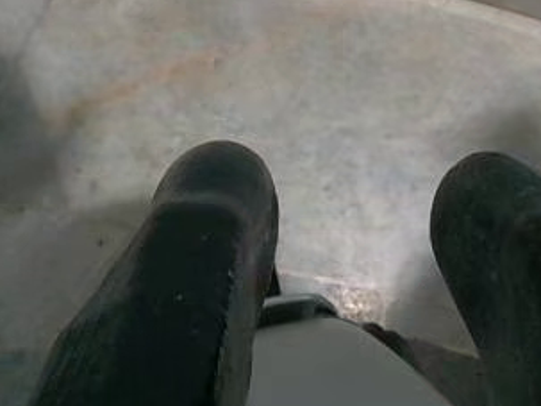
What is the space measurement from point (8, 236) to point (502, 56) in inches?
19.11

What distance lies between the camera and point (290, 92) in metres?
0.667

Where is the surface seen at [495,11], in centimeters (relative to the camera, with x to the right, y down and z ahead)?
(22.1, -18.6, 68.4)

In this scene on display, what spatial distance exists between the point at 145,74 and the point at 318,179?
0.185 meters

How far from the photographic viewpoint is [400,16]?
2.224ft

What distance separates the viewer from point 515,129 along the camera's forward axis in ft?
2.239

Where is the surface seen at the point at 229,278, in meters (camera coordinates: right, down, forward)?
(-0.004, 0.007, 0.067)

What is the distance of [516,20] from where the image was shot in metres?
0.686

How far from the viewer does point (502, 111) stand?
2.238 ft

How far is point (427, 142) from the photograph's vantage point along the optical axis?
0.675 meters

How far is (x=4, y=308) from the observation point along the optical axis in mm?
644

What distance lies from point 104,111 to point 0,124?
9.1cm

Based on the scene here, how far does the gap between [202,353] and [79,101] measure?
2.052ft

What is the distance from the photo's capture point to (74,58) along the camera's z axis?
65.6 cm

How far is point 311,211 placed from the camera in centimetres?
66.5

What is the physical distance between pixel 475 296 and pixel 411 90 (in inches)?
23.91

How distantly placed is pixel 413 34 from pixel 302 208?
0.198m

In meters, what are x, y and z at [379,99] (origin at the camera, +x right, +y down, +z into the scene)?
(0.103, -0.097, 0.673)
